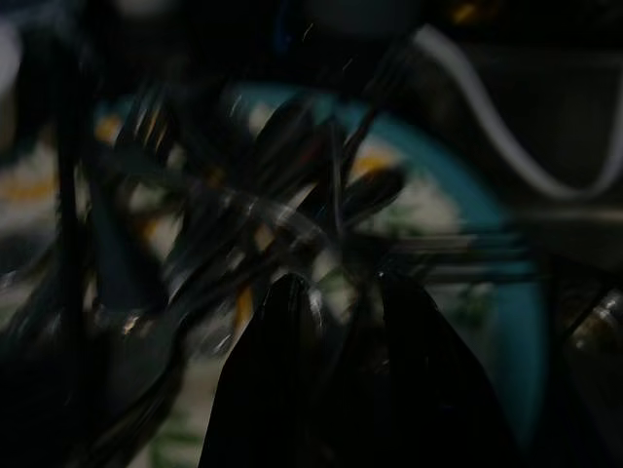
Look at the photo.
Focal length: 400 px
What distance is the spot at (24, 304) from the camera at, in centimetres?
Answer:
12.5 centimetres.
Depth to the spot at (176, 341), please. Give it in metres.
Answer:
0.114 metres.
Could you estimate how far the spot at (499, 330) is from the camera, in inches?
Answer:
5.1 inches.
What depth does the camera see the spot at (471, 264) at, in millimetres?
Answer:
138 millimetres.
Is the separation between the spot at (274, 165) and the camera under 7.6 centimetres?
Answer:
No.
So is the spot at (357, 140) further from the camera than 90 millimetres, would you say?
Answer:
Yes.
